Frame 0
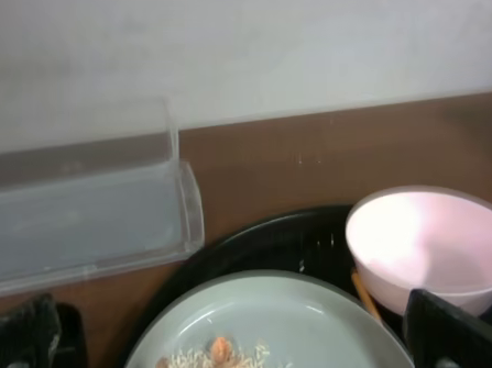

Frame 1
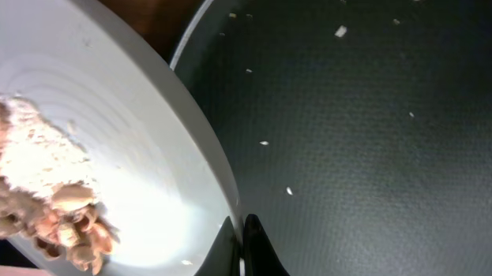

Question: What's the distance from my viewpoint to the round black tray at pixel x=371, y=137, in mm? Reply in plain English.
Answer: Roughly 184 millimeters.

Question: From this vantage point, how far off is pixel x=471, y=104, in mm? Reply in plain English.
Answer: Maybe 170 millimeters.

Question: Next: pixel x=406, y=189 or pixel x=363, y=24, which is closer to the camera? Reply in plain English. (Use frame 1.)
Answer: Pixel x=363, y=24 sits closer.

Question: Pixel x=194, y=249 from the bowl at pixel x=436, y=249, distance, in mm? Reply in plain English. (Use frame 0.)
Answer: ~223 millimeters

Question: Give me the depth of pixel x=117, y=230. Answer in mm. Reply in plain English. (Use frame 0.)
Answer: 333 millimeters from the camera.

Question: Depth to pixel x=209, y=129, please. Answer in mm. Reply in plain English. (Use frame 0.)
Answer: Somewhere near 606 millimeters.

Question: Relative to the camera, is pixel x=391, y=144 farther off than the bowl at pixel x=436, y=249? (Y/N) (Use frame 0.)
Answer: Y

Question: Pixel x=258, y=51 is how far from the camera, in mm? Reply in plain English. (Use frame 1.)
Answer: It's 169 millimeters away.

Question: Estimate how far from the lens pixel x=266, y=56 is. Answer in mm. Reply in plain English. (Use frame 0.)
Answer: Close to 578 millimeters.

